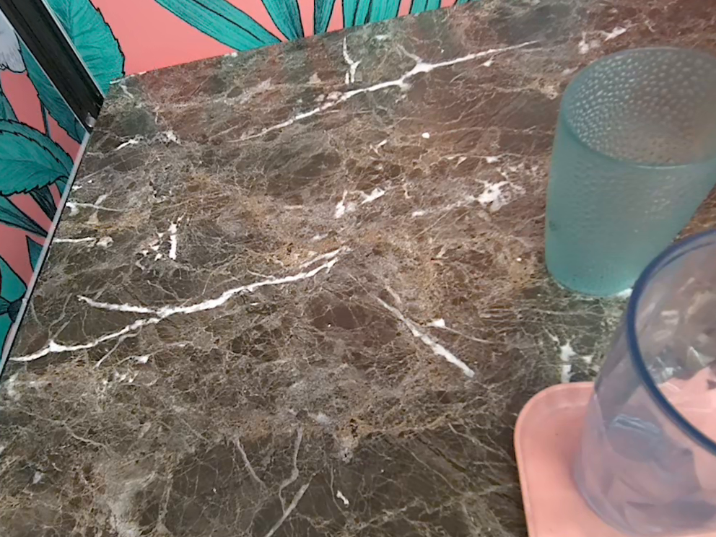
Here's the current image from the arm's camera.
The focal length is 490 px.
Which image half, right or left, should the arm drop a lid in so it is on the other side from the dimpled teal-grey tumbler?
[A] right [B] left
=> [B] left
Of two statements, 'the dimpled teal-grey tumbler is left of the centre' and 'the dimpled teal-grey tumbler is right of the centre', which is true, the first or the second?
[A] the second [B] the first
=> [A] the second
